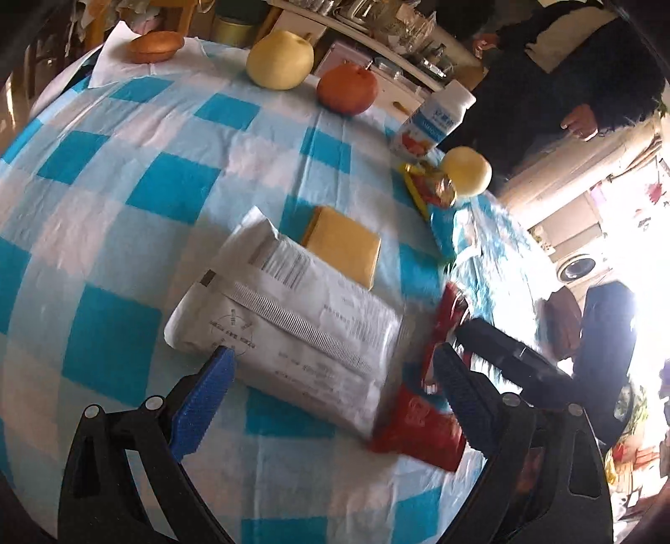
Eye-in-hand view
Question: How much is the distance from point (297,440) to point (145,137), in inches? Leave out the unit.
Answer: 9.5

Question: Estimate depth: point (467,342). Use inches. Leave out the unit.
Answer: 6.2

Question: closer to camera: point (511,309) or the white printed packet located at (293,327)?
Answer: white printed packet located at (293,327)

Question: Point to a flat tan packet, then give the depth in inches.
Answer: (346,247), 7.4 inches

